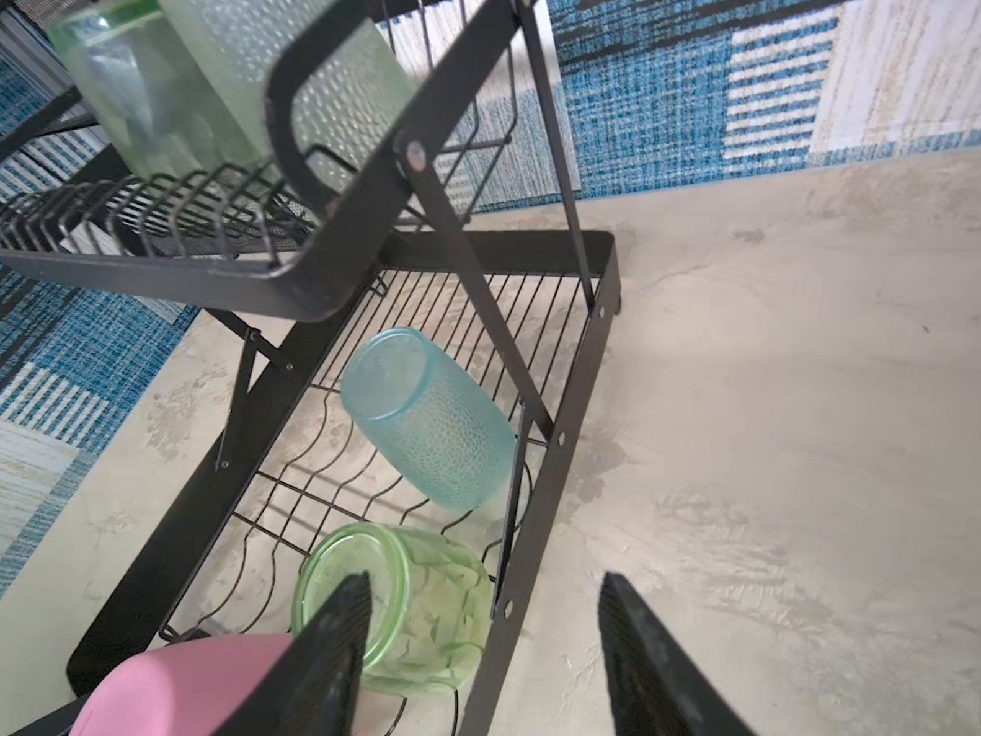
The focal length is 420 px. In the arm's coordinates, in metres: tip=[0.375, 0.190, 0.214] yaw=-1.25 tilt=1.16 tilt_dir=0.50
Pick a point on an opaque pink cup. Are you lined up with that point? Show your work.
Opaque pink cup: pixel (178, 689)
Spot straight below the gripper: (607, 668)
Offset right in the picture ≈ -0.173 m
Offset up in the picture ≈ -0.010 m
Picture right, in the arm's axes = (cos(yaw), sin(yaw)) = (cos(-1.25), sin(-1.25)) = (0.315, -0.949)
Picture up, in the arm's axes = (-sin(yaw), cos(yaw)) = (0.949, 0.315)
Move = offset right × picture right + offset up × picture up = -0.173 × (0.315, -0.949) + (-0.010) × (0.949, 0.315) = (-0.064, 0.161) m
Target = tip + move = (0.375, 0.190) + (-0.064, 0.161) = (0.311, 0.351) m
Length of the move = √((-0.064)² + 0.161²) = 0.173 m
Lined up (within 0.02 m)? 0.173 ≥ 0.02, so no
